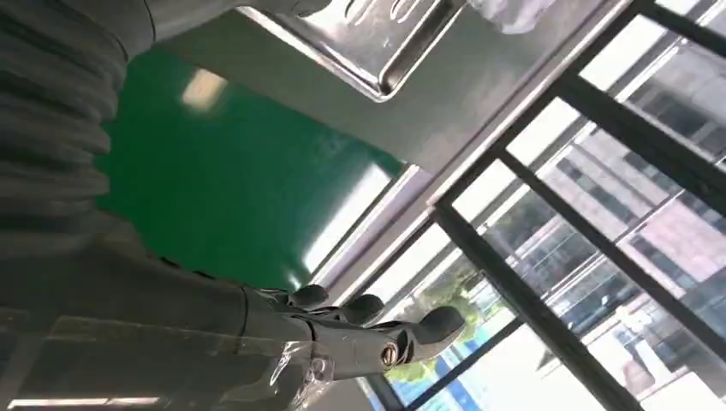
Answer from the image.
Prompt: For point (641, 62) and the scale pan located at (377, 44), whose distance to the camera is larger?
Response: Point (641, 62).

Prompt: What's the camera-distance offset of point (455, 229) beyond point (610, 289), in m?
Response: 0.38 metres.

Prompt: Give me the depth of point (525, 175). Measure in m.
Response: 2.21 metres.

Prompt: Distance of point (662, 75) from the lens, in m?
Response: 2.02 metres.

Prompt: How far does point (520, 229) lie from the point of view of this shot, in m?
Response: 2.15 metres.

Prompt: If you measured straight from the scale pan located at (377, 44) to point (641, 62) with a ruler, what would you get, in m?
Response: 2.39 metres.

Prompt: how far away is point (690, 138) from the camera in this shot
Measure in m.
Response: 1.91 metres.

